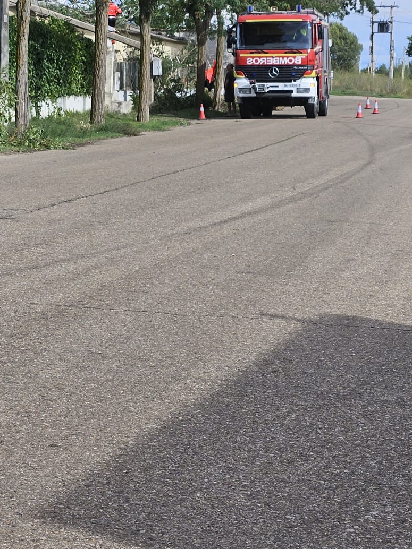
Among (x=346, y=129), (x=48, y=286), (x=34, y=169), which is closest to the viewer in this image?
(x=48, y=286)

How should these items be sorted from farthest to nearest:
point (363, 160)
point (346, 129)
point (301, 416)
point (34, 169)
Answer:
point (346, 129), point (363, 160), point (34, 169), point (301, 416)

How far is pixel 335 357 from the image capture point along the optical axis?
6817mm

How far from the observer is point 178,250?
10.5m

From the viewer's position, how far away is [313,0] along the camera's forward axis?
53793 mm

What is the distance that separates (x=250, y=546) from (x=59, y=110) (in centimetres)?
3032

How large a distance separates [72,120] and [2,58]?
22.1 feet

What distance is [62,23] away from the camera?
34641 mm

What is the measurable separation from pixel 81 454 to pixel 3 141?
19650 millimetres

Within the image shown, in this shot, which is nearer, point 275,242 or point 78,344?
point 78,344

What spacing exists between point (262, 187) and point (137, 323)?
9.46 metres

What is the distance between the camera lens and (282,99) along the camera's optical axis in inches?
1552

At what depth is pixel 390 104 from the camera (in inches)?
2412

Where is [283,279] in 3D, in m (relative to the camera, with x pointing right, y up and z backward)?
(0.64, -0.04, -9.32)

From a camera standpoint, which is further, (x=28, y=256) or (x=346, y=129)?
(x=346, y=129)

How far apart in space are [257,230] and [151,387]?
6311mm

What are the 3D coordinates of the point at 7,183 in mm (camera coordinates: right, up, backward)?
(-2879, 1320, -16364)

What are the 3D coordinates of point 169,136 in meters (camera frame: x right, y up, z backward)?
(-0.96, 3.68, -30.05)

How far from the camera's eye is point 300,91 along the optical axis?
3867cm

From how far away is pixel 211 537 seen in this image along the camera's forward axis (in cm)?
410

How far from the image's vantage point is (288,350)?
6.92m

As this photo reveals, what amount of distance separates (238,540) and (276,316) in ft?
12.7

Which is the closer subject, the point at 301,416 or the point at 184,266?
the point at 301,416
